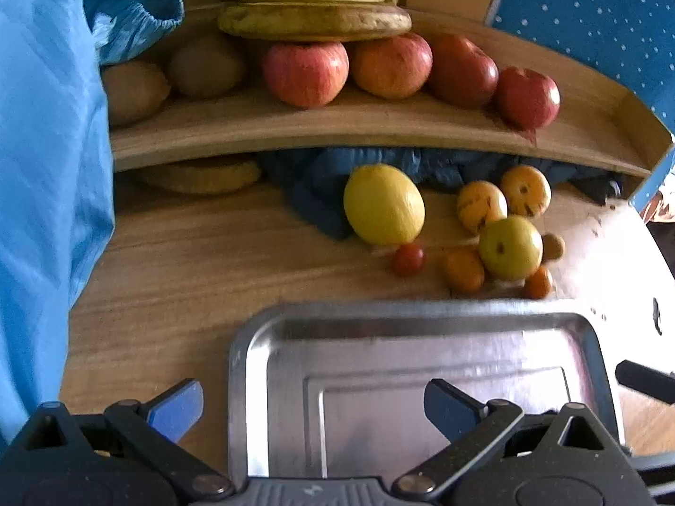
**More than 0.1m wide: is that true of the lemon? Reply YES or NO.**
NO

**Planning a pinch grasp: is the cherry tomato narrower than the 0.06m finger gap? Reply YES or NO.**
YES

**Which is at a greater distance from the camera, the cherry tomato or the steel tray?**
the cherry tomato

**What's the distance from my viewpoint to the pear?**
about 0.22m

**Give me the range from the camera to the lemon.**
about 0.22m

